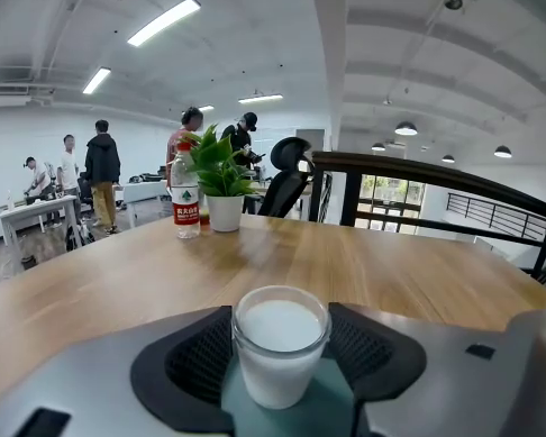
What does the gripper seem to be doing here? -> Holding or grasping a small cup
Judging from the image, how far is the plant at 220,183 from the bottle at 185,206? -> Roughly 9.8 cm.
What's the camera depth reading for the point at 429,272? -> Roughly 25.8 cm.
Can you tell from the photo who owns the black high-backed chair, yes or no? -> No
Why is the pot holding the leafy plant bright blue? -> It isn't blue; the pot is white.
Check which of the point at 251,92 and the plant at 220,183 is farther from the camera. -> The point at 251,92.
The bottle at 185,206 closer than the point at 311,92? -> Yes.
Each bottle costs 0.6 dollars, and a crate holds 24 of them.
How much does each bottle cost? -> Each bottle costs 0.6 dollars.
